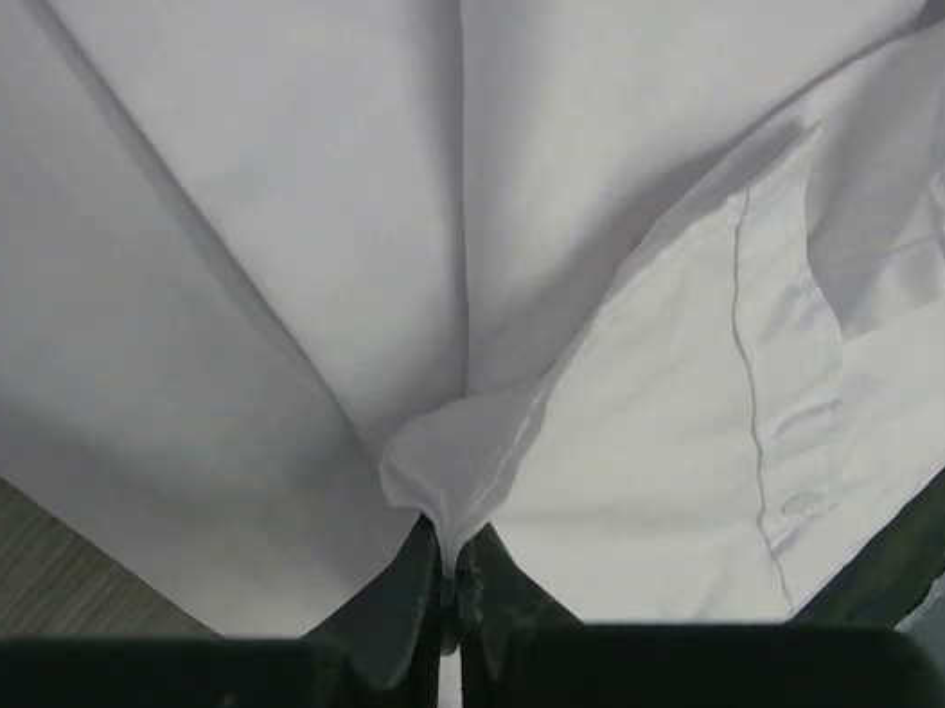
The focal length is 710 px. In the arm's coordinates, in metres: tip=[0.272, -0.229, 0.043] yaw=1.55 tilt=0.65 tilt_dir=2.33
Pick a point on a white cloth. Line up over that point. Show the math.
White cloth: at (662, 304)
Spot straight below the gripper: (396, 462)
Offset right in the picture ≈ 0.055 m
Offset up in the picture ≈ 0.038 m
Picture right, in the arm's axes = (cos(yaw), sin(yaw)) = (cos(1.55), sin(1.55)) = (0.021, 1.000)
Picture up, in the arm's axes = (-sin(yaw), cos(yaw)) = (-1.000, 0.021)
Move = offset right × picture right + offset up × picture up = 0.055 × (0.021, 1.000) + 0.038 × (-1.000, 0.021) = (-0.037, 0.056) m
Target = tip + move = (0.272, -0.229) + (-0.037, 0.056) = (0.235, -0.173) m
Distance to move = √((-0.037)² + 0.056²) = 0.067 m
Already lined up (within 0.02 m)? 0.067 ≥ 0.02, so no
